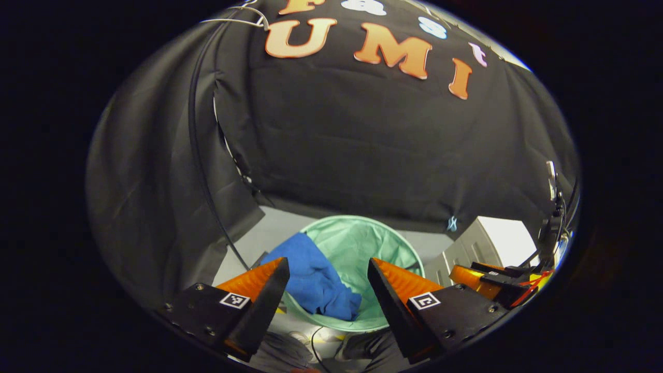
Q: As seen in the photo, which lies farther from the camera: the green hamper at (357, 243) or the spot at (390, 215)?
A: the spot at (390, 215)
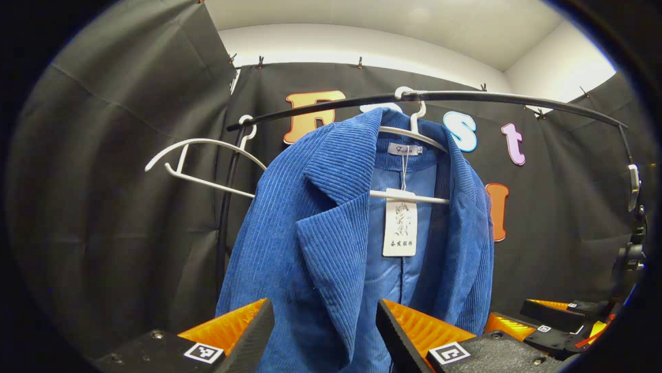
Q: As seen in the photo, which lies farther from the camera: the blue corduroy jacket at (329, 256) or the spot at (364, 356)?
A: the spot at (364, 356)
